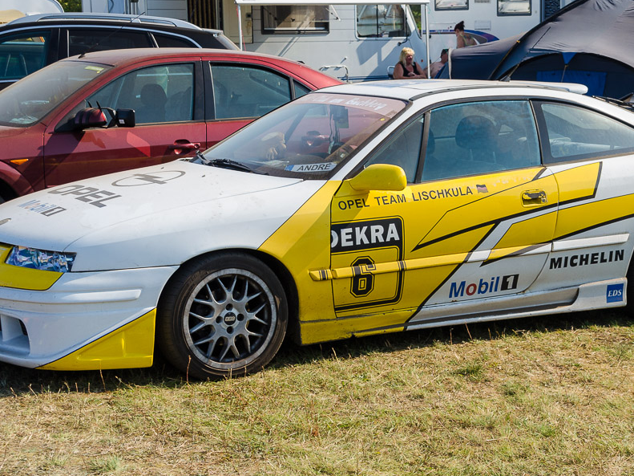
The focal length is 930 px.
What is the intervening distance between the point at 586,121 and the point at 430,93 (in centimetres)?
99

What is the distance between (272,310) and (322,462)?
1.09 metres

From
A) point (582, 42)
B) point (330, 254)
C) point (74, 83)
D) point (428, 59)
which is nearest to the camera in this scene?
point (330, 254)

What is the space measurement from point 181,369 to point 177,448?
0.69m

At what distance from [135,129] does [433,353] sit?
2.99m

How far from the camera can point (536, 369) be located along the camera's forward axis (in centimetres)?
477

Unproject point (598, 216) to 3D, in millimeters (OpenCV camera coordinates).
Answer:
(1602, -123, 5216)

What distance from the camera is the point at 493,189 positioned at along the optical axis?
499cm

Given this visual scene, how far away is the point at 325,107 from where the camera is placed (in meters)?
5.42

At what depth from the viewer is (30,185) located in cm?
658

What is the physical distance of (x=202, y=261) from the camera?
4414mm

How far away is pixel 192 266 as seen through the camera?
14.4 feet

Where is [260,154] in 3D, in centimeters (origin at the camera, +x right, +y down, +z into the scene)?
(-31, -46, 521)

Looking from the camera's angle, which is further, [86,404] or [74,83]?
[74,83]

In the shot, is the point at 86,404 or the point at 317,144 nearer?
the point at 86,404

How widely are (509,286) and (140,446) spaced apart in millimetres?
2255

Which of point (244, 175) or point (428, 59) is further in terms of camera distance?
point (428, 59)

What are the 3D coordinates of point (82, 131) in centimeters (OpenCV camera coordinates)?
(-164, -74, 661)

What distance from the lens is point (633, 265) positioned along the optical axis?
5.41 m

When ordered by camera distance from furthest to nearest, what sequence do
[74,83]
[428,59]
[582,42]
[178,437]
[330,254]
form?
[428,59] → [582,42] → [74,83] → [330,254] → [178,437]

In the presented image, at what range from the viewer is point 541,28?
1188cm

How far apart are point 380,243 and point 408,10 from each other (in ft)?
38.5

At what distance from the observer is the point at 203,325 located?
446 cm
